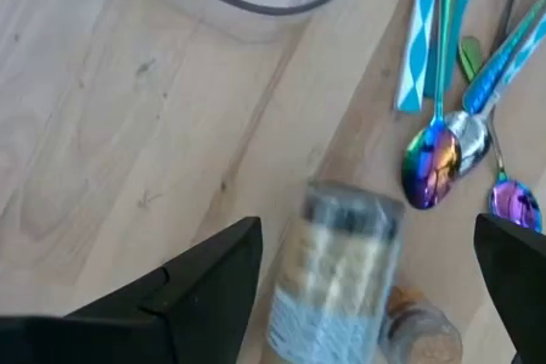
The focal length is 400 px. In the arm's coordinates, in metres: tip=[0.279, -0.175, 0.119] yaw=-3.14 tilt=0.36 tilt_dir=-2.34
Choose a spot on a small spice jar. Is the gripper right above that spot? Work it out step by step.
Small spice jar: pixel (421, 347)
Going straight down, the gripper lands at: (292, 170)
Gap right in the image ≈ 0.060 m
Gap up in the image ≈ -0.091 m
Image right, in the arm's axes = (cos(yaw), sin(yaw)) = (cos(-3.14), sin(-3.14)) = (-1.000, -0.002)
Image up, in the arm's axes = (-sin(yaw), cos(yaw)) = (0.002, -1.000)
Move = gap right · image right + gap up · image up = 0.060 · (-1.000, -0.002) + (-0.091) · (0.002, -1.000) = (-0.060, 0.091) m
Goal = tip + move = (0.279, -0.175) + (-0.060, 0.091) = (0.219, -0.084) m
Distance to move = √((-0.060)² + 0.091²) = 0.109 m
Lined up (within 0.02 m)? 0.109 ≥ 0.02, so no
